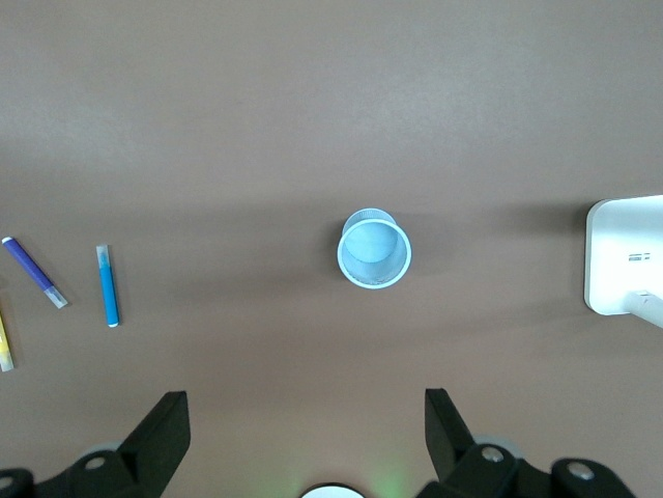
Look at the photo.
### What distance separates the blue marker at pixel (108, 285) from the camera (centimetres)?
61.5 centimetres, roughly.

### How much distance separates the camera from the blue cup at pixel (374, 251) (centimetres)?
It's about 57.7 centimetres away.

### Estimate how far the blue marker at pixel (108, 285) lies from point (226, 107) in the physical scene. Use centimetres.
Close to 32.8 centimetres.

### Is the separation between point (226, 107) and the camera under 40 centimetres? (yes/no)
No

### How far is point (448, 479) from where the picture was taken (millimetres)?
93 millimetres.

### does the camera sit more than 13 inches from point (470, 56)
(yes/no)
Yes

